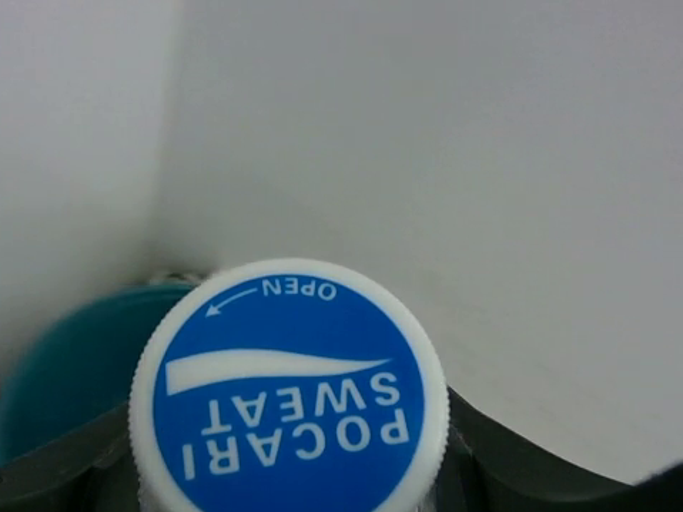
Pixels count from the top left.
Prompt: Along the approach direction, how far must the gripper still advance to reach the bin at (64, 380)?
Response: about 0.147 m

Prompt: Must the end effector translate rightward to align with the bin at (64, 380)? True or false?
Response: false

